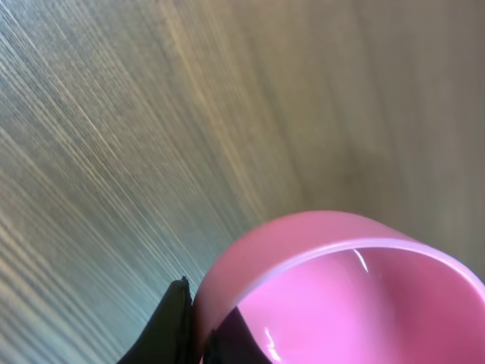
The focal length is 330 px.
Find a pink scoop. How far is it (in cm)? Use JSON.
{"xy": [352, 296], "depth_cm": 9.9}
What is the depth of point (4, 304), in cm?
17.7
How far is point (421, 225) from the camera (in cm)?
34.8
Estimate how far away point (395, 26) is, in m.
0.255
